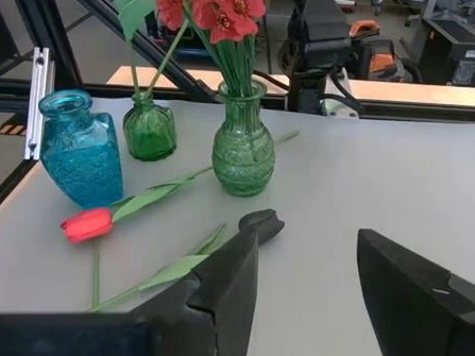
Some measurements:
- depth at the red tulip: 13.3 inches.
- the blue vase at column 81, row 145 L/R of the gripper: Left.
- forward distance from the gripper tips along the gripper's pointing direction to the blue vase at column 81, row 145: 8.9 inches.
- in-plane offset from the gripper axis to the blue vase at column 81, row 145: Left 7.9 inches / down 1.0 inches.
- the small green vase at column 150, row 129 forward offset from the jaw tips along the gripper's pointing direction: 13.3 inches.
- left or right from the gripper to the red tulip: Left.
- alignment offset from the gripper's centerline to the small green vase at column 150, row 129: Left 6.9 inches / down 1.3 inches.
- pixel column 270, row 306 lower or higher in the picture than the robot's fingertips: Lower.
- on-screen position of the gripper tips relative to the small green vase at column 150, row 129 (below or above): Below.
